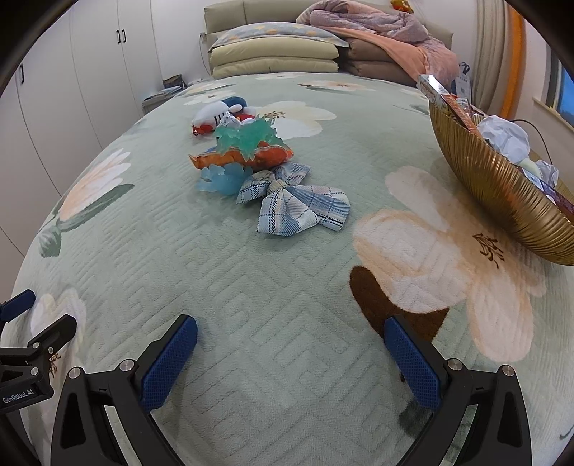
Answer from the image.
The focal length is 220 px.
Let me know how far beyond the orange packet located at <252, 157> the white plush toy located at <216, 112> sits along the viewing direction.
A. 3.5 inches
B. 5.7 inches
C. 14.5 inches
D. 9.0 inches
A. 3.5 inches
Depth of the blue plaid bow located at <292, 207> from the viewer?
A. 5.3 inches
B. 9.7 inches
A. 5.3 inches
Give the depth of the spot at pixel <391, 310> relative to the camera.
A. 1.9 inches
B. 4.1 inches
B. 4.1 inches
